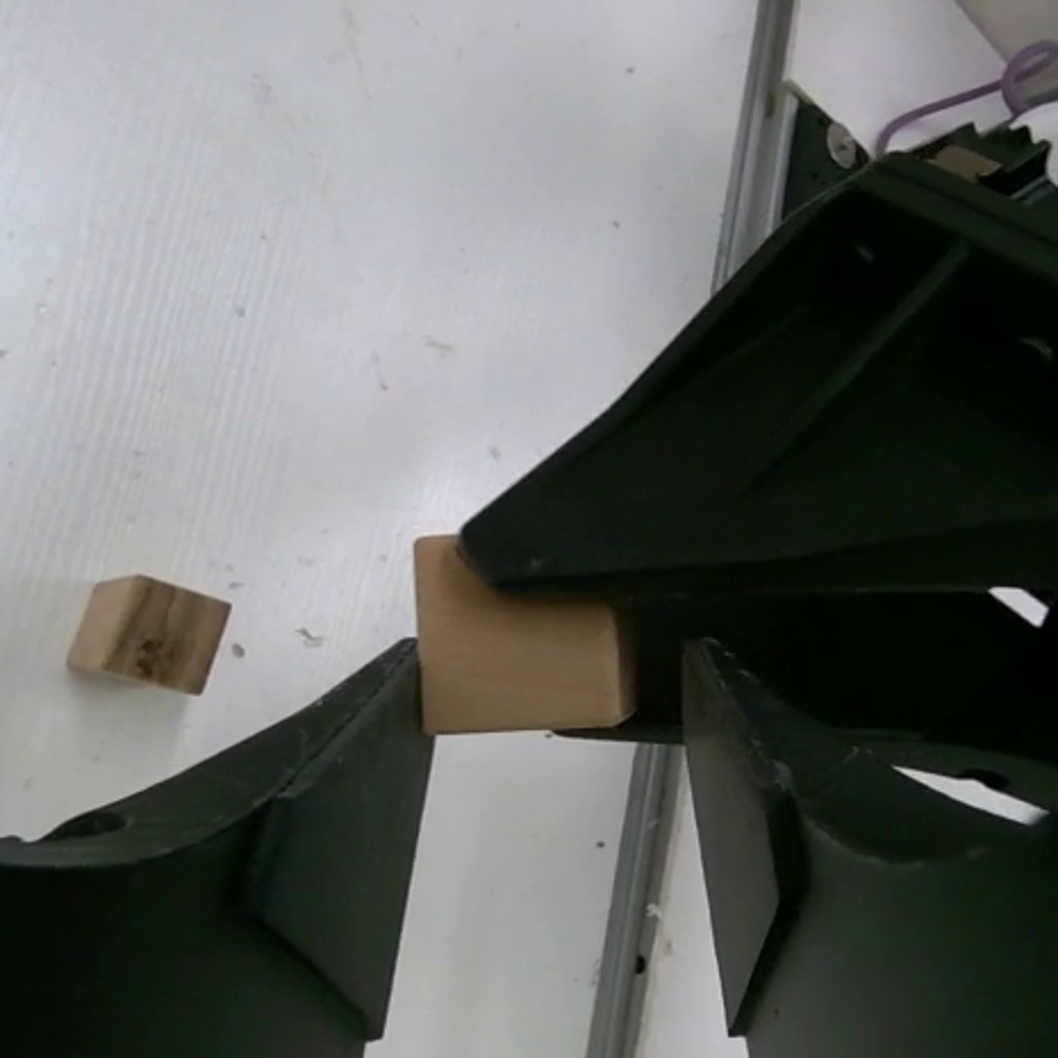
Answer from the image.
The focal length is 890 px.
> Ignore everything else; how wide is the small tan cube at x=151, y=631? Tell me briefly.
3.0 cm wide.
